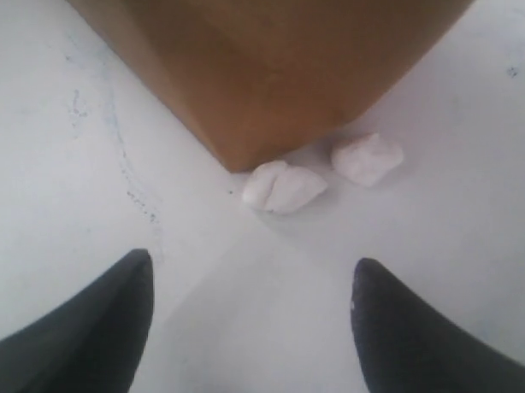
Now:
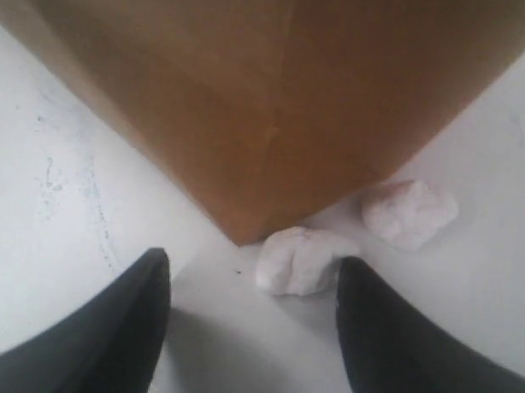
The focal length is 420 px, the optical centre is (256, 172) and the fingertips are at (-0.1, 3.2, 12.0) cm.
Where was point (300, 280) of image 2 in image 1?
[279, 201]
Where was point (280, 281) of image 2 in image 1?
[264, 200]
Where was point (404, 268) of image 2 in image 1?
[360, 198]
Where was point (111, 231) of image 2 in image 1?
[128, 152]
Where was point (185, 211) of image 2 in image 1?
[186, 142]
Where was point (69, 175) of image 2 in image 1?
[93, 105]
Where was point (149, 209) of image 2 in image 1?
[158, 138]
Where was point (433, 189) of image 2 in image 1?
[385, 139]
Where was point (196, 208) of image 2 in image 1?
[196, 140]
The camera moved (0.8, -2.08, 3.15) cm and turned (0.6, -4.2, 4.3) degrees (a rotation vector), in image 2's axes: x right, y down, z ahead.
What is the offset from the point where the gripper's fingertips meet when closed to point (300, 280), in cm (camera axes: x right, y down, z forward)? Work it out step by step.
Match in image 1: (279, 201)
Lens distortion: small
Corrected for the turn = (279, 201) rotated by (-0.6, 4.2, -4.3) degrees = (312, 203)
Parallax in y = 203 - 280 = -77 px
Pixels from centre = 203 - 172 = 31 px
Depth = (focal length · move down - pixels from centre · move ahead) / parallax = (420 · (-2.08) - 31 · 3.15) / (-77) = (-873.6 - 97.65) / (-77) = -971.25 / (-77) = 12.6 cm
Right of the camera = (x - centre x) · depth / focal length = (300 - 256) · 12.6 / 420 = 1.3 cm
Down from the camera = (y - centre y) · depth / focal length = (280 - 172) · 12.6 / 420 = 3.2 cm
Offset = (right, down, depth) - fingertips = (1.3, 3.2, 12.6) - (-0.1, 3.2, 12.0) = (1.4, 0.0, 0.6) cm
If I closed now, would that point be between the fingertips? maybe
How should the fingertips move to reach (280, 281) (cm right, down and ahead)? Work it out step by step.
Match in image 1: (264, 200)
Lens distortion: small
Corrected for the turn = (264, 200) rotated by (-0.6, 4.2, -4.3) degrees = (297, 203)
Parallax in y = 203 - 281 = -78 px
Pixels from centre = 203 - 172 = 31 px
Depth = (focal length · move down - pixels from centre · move ahead) / parallax = (420 · (-2.08) - 31 · 3.15) / (-78) = (-873.6 - 97.65) / (-78) = -971.25 / (-78) = 12.5 cm
Right of the camera = (x - centre x) · depth / focal length = (280 - 256) · 12.5 / 420 = 0.7 cm
Down from the camera = (y - centre y) · depth / focal length = (281 - 172) · 12.5 / 420 = 3.2 cm
Offset = (right, down, depth) - fingertips = (0.7, 3.2, 12.5) - (-0.1, 3.2, 12.0) = (0.8, 0.0, 0.5) cm
If I closed now, would that point be between the fingertips? yes
